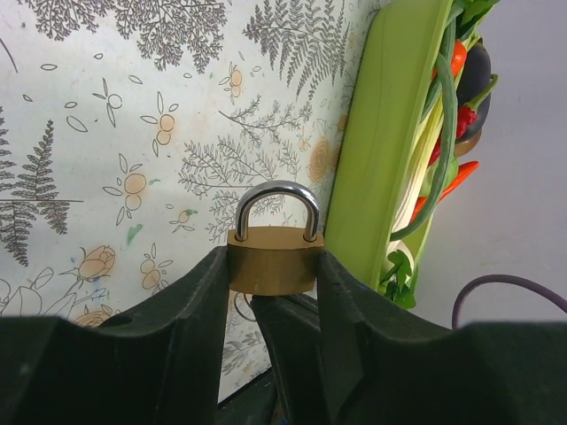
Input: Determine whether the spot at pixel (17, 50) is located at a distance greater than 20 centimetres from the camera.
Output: No
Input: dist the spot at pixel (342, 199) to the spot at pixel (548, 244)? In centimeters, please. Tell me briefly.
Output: Around 44.8 centimetres, point to point.
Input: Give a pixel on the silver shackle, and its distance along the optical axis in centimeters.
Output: (278, 188), 11.9 centimetres
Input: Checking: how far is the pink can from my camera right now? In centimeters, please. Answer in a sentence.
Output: There isn't a pink can in this view.
